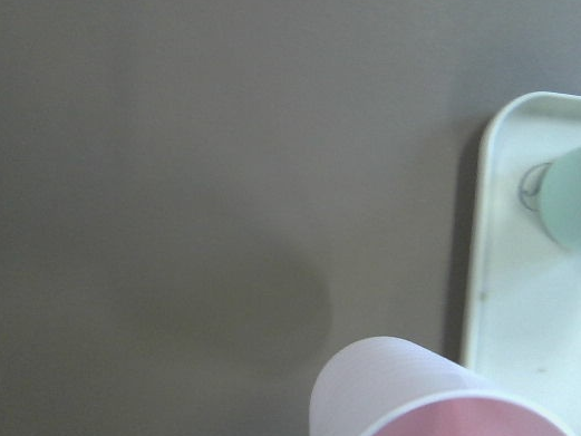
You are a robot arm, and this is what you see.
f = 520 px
Say whether the surface at (549, 11) is located less than 500 mm from the camera that shot this. Return JSON. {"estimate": true}
How far away does the surface at (553, 164) sit from the point where this was shot (millimeters)? A rough figure will do. Return JSON. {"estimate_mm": 281}
Work out how far the surface at (404, 253) is from the camera's viewpoint. [millimeters] A rough figure will do. Return JSON. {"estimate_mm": 269}
what depth is the surface at (330, 165) at
[millimeters] A rough figure will do. Return JSON. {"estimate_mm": 262}
Tell me the distance from the viewpoint to the surface at (336, 389). [millimeters] A rough figure will do. Return JSON. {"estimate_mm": 185}
What's the spatial distance between the surface at (330, 165) and the surface at (549, 11) (millimeters)? A rough figure will do. Return JSON. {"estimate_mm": 152}
Length of the straight line joining the surface at (553, 164) and the surface at (510, 165) (millimeters)? A rough figure will do. Return JSON. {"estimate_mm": 24}
